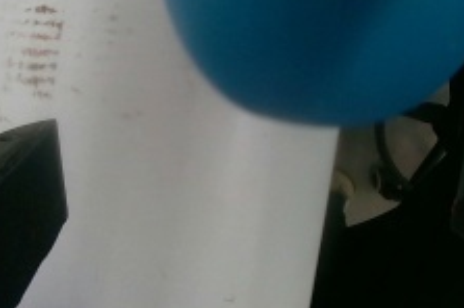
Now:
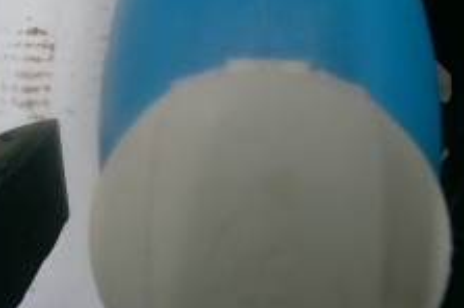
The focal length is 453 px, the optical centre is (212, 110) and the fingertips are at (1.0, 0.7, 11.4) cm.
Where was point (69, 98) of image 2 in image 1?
[75, 77]
